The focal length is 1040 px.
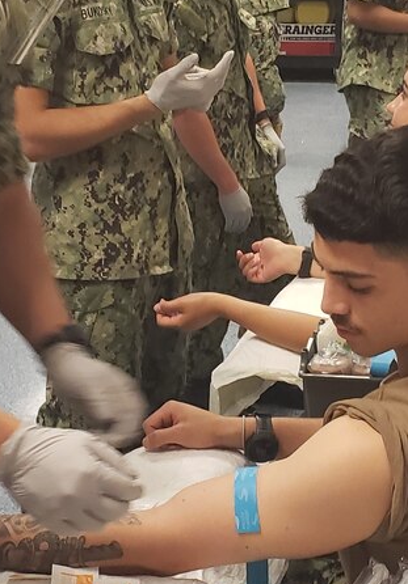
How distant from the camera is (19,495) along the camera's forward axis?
3.68 feet

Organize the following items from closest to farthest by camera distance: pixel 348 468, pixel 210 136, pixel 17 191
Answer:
pixel 348 468 < pixel 17 191 < pixel 210 136

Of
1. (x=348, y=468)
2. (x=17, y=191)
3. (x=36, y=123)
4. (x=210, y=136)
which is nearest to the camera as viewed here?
(x=348, y=468)

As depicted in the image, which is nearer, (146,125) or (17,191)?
(17,191)

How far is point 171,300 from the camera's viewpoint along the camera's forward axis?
221 cm

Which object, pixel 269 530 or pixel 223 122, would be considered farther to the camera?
pixel 223 122

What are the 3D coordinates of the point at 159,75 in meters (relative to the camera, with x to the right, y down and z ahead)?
(-0.10, -0.47, 2.24)

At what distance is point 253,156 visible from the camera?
3089 millimetres

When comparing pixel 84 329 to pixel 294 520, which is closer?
pixel 294 520

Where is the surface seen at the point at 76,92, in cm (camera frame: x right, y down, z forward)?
(-26, -41, 210)

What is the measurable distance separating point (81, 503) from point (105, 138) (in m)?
1.15

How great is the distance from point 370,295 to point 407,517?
287 millimetres

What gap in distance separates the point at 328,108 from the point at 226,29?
4.88 meters

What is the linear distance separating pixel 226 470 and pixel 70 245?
0.86 meters

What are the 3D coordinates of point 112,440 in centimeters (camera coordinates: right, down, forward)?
(-12, 19, 135)

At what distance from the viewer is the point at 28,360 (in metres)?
3.44

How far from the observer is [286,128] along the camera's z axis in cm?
675

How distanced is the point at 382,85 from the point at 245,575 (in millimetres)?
2718

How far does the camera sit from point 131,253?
221 centimetres

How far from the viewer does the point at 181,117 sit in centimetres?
265

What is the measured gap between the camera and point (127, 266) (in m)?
2.21

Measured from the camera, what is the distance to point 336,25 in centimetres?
867

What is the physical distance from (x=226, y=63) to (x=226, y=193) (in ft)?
1.36
